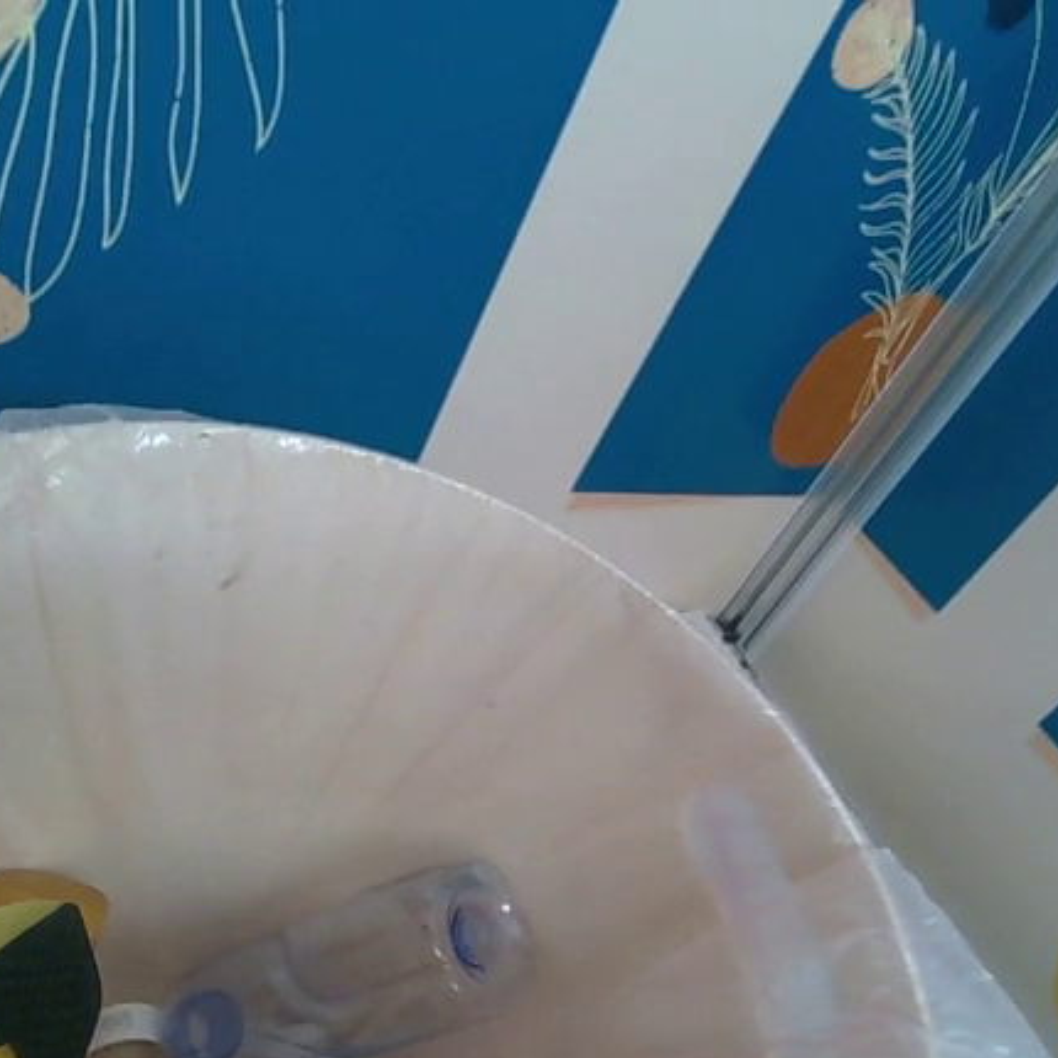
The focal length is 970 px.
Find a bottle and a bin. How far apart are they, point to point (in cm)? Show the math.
Bottle: pixel (426, 953), depth ≈ 32.1 cm
Bin: pixel (225, 675), depth ≈ 31.3 cm
Gap in the image plane ≈ 11.3 cm
Depth gap = 32.1 - 31.3 = 0.8 cm
Total distance = sqrt(gap in the image plane^2 + depth gap^2) = sqrt(11.3^2 + 0.8^2) = 11.3 cm
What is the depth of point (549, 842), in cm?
32.6
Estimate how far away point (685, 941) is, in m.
0.28
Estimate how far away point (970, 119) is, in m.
0.57
